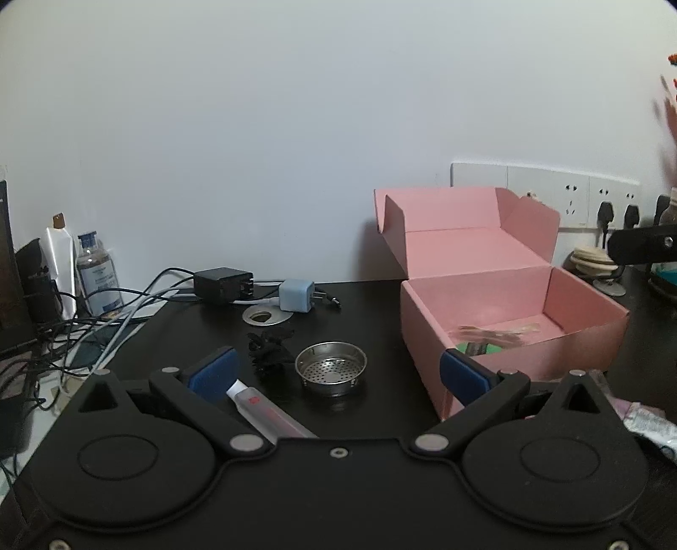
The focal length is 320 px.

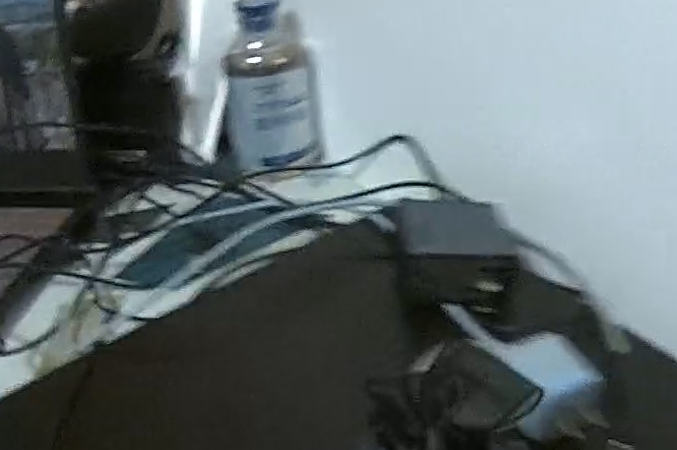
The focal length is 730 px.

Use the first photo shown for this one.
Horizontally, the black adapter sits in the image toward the left.
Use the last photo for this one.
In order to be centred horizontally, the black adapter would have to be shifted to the left.
